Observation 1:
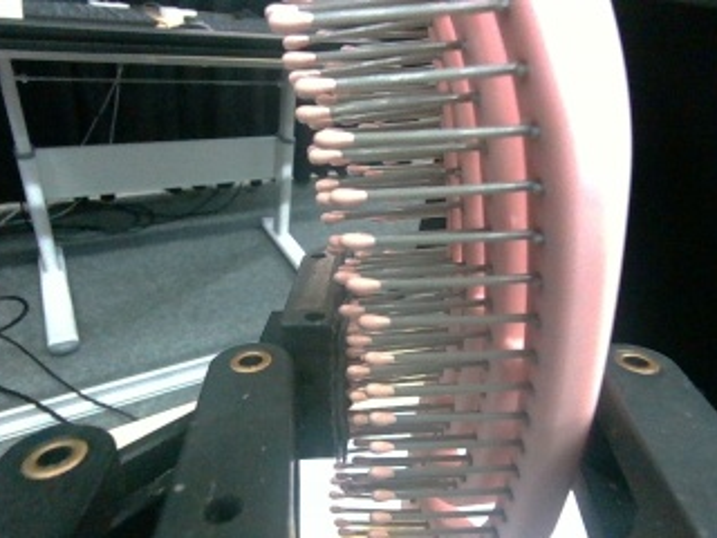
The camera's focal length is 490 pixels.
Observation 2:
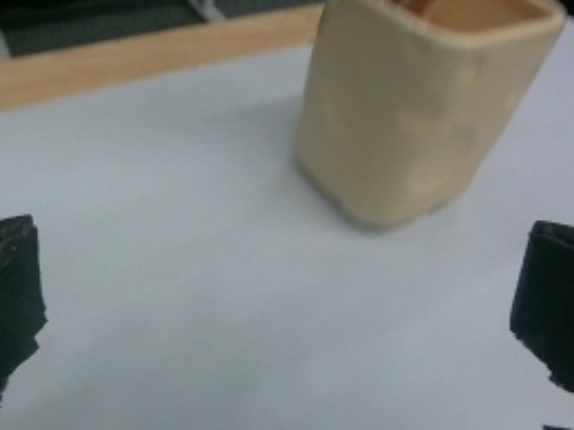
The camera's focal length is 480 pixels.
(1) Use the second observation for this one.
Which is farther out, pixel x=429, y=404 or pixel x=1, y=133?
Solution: pixel x=1, y=133
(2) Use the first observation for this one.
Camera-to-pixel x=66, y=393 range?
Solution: 1127 mm
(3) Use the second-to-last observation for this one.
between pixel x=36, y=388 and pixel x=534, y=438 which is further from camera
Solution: pixel x=36, y=388
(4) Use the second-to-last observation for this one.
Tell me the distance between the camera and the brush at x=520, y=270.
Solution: 64 mm
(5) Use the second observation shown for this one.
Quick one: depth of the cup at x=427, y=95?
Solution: 200 mm
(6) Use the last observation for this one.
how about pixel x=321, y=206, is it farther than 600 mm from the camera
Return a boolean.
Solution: false
